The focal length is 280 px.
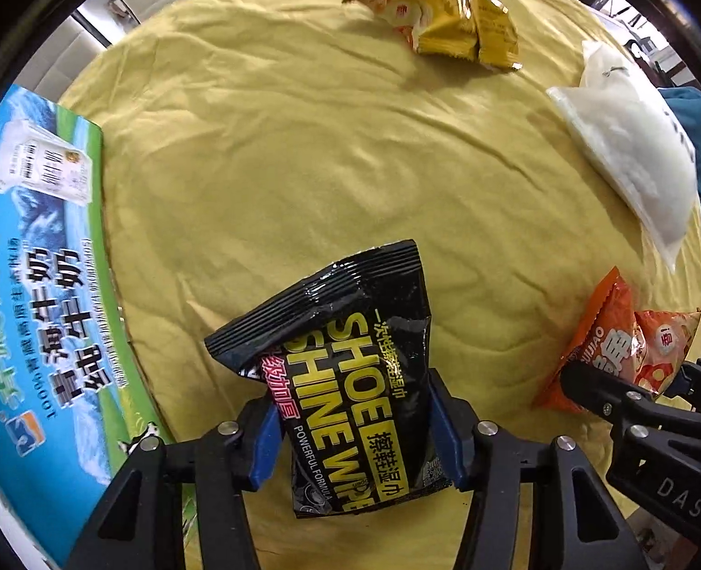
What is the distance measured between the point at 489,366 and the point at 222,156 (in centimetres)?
14.7

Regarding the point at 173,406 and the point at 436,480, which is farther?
the point at 173,406

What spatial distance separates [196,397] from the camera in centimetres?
11.1

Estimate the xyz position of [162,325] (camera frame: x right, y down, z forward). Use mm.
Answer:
(-90, 18, 111)

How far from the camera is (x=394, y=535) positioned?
11.0cm

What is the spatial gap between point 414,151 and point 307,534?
20.2 centimetres

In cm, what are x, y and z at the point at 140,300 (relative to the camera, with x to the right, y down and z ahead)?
(-10.5, 0.6, 11.1)

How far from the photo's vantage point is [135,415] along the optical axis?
0.11 metres

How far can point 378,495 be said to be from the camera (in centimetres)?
8.9

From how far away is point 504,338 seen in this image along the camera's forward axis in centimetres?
10.5

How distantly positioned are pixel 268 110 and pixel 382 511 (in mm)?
202

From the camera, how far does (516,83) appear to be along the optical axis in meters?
0.10

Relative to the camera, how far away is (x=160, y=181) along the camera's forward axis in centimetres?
10.6

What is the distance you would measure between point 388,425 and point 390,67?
151 millimetres

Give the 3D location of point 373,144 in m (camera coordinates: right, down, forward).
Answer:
(0.009, -0.058, 0.104)

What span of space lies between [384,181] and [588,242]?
4.11 inches

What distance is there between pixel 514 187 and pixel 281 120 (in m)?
0.10

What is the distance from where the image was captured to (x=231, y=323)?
87 millimetres

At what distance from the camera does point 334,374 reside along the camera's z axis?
0.09m
